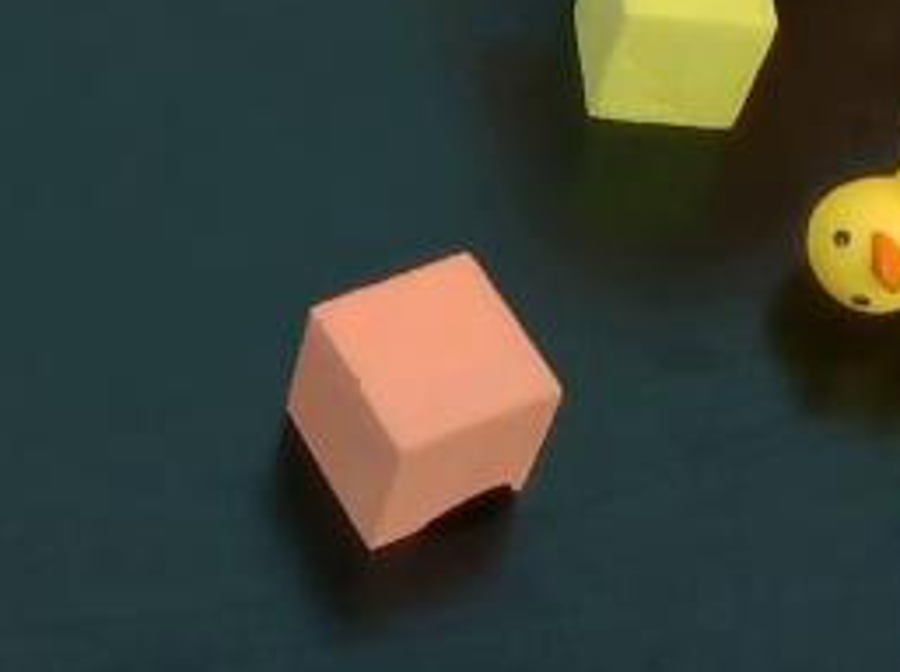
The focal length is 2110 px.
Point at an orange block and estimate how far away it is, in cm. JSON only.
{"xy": [421, 404], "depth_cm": 41.2}
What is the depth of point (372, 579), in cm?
42.7
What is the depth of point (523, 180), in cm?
50.9
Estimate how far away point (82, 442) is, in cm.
44.0
